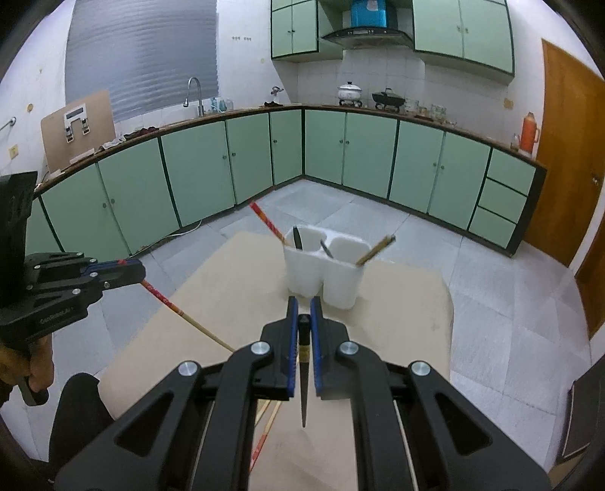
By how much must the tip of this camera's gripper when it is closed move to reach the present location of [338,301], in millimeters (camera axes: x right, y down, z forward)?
(66, 65, 301)

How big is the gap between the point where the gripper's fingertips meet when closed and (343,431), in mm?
262

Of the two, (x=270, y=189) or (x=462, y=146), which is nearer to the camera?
(x=462, y=146)

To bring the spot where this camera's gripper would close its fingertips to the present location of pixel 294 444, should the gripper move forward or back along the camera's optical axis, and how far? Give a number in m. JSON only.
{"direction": "forward", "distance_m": 0.108}

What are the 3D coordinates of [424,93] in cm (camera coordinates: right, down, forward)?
(110.3, -141.5, 157.0)

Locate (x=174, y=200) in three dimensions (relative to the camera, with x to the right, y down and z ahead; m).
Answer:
(-0.888, -0.323, 1.400)

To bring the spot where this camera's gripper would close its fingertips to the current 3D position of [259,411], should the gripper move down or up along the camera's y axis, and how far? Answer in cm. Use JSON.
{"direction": "down", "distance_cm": 20.5}

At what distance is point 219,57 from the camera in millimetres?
1524

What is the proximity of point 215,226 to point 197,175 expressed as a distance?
0.405m

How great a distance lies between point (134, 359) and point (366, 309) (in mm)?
470

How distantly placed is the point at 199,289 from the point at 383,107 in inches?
80.91

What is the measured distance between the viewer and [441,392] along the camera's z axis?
1.97 inches

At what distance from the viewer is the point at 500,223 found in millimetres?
1255

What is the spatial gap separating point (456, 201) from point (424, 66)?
130.2 centimetres

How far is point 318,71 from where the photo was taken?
6.928 feet

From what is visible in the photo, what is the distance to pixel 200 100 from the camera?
1.541m

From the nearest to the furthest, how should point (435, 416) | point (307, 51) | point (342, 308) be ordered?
point (435, 416)
point (342, 308)
point (307, 51)

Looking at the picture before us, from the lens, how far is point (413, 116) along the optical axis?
142.2cm

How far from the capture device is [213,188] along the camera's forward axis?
158.9 cm

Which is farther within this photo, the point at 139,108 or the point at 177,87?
the point at 177,87

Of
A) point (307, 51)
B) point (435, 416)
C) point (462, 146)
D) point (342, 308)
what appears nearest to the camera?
point (435, 416)

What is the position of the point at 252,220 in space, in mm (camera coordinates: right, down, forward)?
(-383, -201, 1698)

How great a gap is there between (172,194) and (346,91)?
171.5 cm

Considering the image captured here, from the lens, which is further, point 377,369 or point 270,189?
point 270,189

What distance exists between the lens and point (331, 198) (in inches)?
79.35

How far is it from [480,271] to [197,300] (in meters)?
1.592

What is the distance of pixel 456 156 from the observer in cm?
129.5
